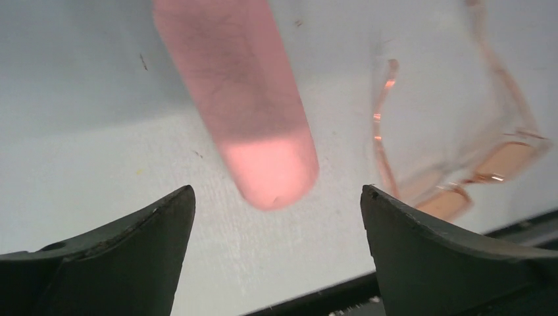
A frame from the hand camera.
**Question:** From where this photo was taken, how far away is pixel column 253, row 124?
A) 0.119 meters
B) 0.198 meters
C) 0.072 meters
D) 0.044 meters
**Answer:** B)

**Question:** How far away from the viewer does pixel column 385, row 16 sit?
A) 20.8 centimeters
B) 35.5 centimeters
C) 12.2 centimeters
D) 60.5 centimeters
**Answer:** A)

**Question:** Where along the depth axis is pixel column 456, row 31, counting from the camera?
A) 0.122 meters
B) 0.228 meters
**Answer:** B)

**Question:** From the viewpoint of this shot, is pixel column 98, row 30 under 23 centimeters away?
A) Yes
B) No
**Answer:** A)

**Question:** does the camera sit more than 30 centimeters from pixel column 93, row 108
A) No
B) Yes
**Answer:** A)

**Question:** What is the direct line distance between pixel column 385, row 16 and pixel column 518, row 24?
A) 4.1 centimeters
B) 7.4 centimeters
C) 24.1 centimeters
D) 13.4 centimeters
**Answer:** D)

